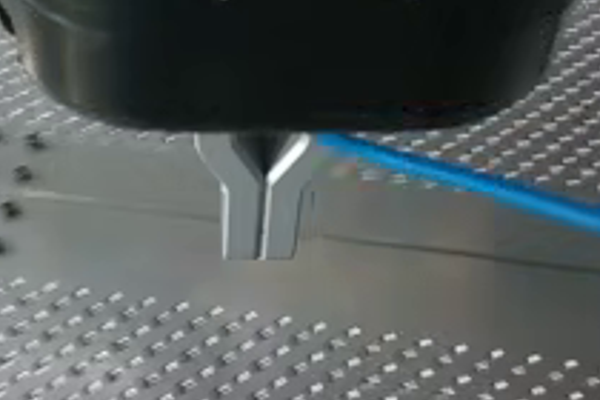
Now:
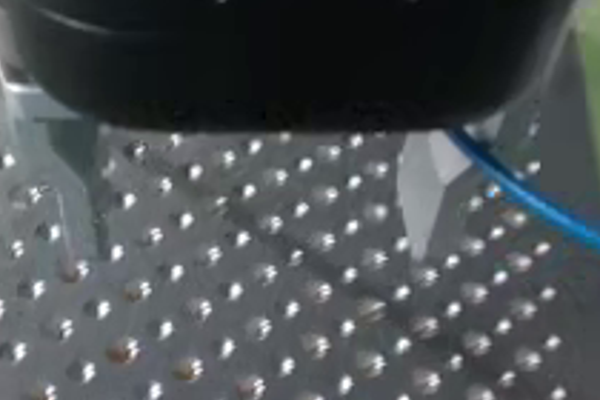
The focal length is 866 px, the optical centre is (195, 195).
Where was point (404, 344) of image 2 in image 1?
out of view
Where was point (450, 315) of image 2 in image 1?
out of view
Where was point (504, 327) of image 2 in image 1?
out of view
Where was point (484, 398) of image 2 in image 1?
out of view
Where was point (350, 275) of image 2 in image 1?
out of view
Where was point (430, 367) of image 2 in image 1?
out of view
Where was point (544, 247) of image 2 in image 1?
out of view
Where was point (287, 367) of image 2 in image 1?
out of view
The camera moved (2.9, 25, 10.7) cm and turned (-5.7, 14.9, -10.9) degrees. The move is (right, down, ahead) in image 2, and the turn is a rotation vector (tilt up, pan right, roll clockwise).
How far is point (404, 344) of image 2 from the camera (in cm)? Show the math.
Same point in image 1: out of view, so can't triangulate
Depth by eye ≈ 28.7 cm
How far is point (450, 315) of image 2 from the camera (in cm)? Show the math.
Same point in image 1: out of view, so can't triangulate
Depth by eye ≈ 30.1 cm
